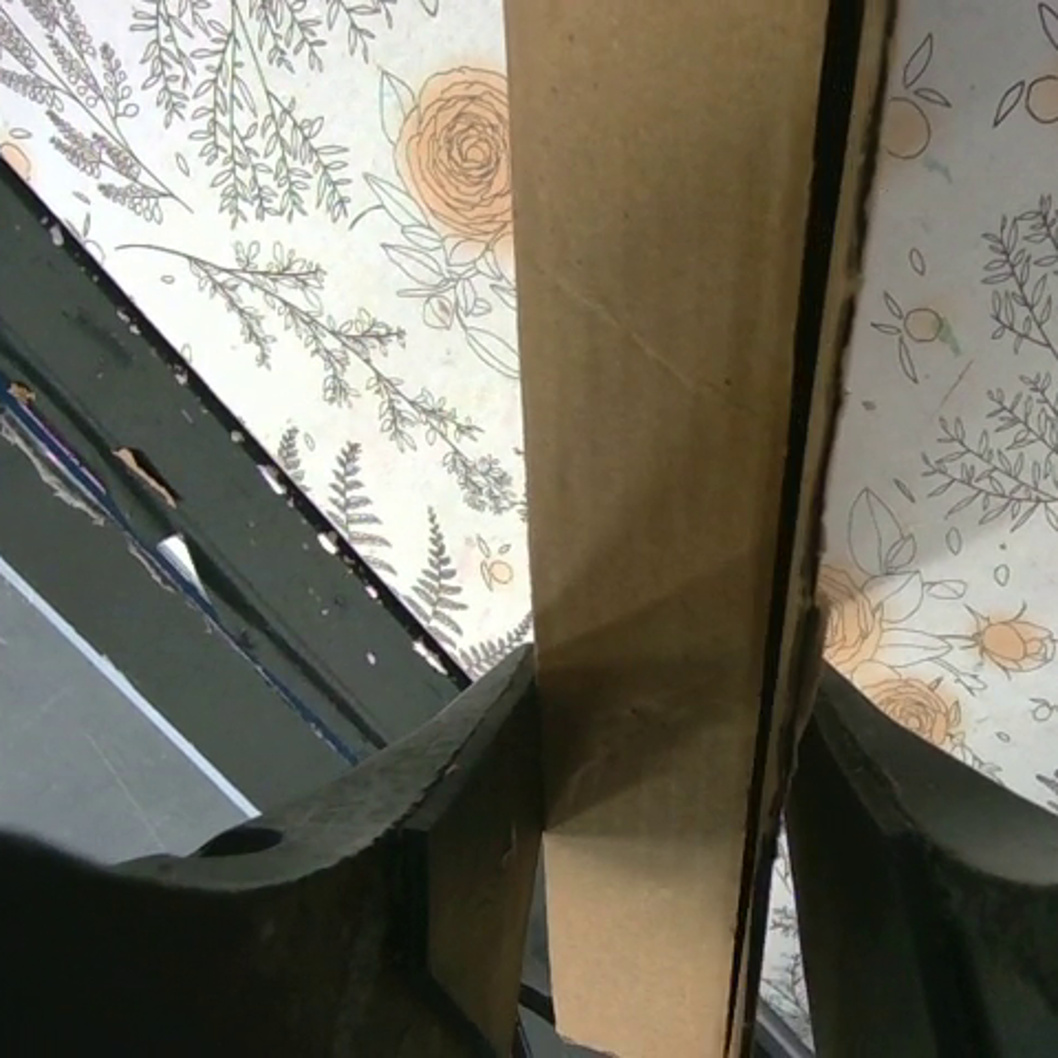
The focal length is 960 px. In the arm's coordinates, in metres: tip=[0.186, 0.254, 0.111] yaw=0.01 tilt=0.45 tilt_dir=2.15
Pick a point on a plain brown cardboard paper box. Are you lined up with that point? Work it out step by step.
Plain brown cardboard paper box: pixel (668, 98)
Going straight down, the gripper lands at: (662, 656)
Error right in the picture ≈ 0.010 m
Error up in the picture ≈ 0.082 m
Picture right, in the arm's axes = (cos(yaw), sin(yaw)) = (cos(0.01), sin(0.01)) = (1.000, 0.010)
Picture up, in the arm's axes = (-sin(yaw), cos(yaw)) = (-0.010, 1.000)
Move = error right × picture right + error up × picture up = 0.010 × (1.000, 0.010) + 0.082 × (-0.010, 1.000) = (0.009, 0.082) m
Goal = tip + move = (0.186, 0.254) + (0.009, 0.082) = (0.195, 0.336) m
Length of the move = √(0.009² + 0.082²) = 0.082 m
Lined up (within 0.02 m)? 0.082 ≥ 0.02, so no
